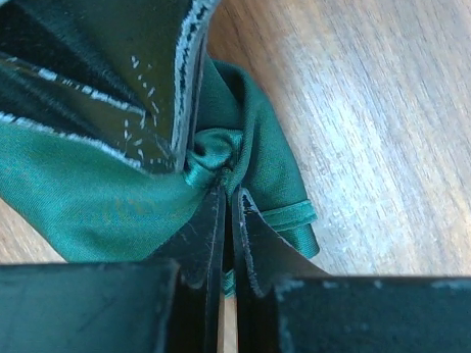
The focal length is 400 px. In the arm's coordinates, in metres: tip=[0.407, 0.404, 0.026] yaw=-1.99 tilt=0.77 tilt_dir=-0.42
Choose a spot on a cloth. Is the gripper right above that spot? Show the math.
Cloth: at (96, 208)
Where the gripper would land: (229, 191)
Error right in the image ≈ -0.050 m
Error up in the image ≈ -0.005 m
Image right, in the arm's axes = (cos(yaw), sin(yaw)) = (cos(-1.99), sin(-1.99)) = (-0.407, -0.913)
Image up, in the arm's axes = (-sin(yaw), cos(yaw)) = (0.913, -0.407)
Move = error right · image right + error up · image up = -0.050 · (-0.407, -0.913) + (-0.005) · (0.913, -0.407) = (0.016, 0.048) m
Goal = tip + move = (0.407, 0.404) + (0.016, 0.048) = (0.423, 0.452) m
Length of the move = √(0.016² + 0.048²) = 0.051 m
Lined up (within 0.02 m)? 0.051 ≥ 0.02, so no
